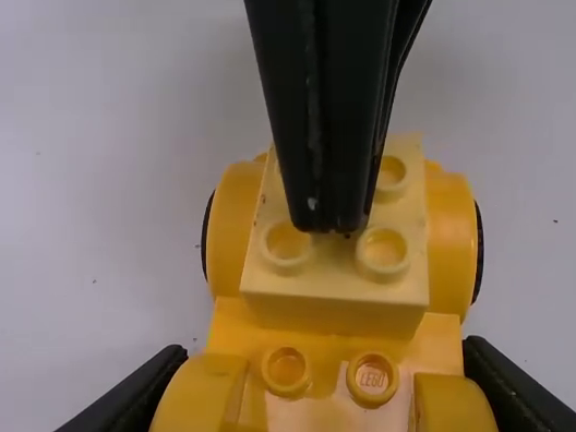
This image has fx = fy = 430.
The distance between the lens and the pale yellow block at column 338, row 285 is 0.071 m.
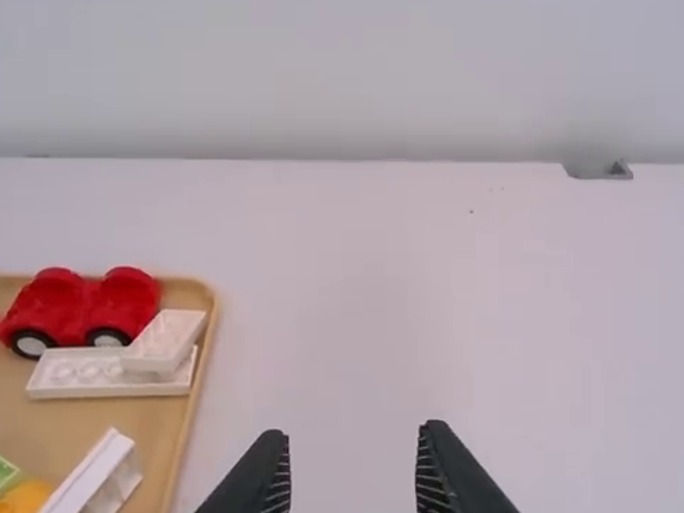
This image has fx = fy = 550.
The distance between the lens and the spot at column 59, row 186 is 0.522 m.
